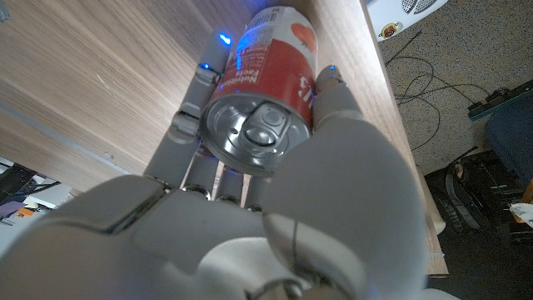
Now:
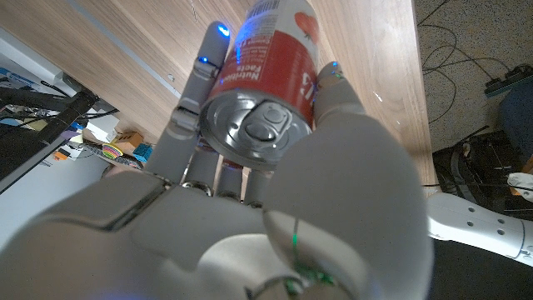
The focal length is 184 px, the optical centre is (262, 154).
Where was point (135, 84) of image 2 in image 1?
[70, 161]
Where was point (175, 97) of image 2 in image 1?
[118, 172]
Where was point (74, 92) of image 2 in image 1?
[4, 168]
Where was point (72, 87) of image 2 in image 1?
[3, 162]
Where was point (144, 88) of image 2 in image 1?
[82, 165]
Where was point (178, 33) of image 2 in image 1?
[101, 115]
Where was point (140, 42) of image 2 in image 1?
[59, 123]
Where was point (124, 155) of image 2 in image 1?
hidden
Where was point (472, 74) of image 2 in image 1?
[453, 99]
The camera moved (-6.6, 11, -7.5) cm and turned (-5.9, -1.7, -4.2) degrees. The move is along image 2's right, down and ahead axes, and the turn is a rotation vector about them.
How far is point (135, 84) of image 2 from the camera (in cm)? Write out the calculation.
Match in image 1: (70, 161)
Lens distortion: small, but non-square pixels can throw off triangulation
Estimated depth ≈ 47.7 cm
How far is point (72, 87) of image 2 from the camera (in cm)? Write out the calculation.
Match in image 1: (3, 162)
Lens distortion: small
Without the rotation = (3, 162) rotated by (5.9, 1.7, 4.2) degrees = (18, 125)
Parallax in x = 18 - 72 = -54 px
Pixels from centre = 18 - 262 = -244 px
Depth = (focal length * move right - pixels from centre * move ahead) / parallax = (184 * (-6.6) - (-244) * (-7.5)) / (-54) = (-1214.4 - 1830) / (-54) = -3044.4 / (-54) = 56.4 cm
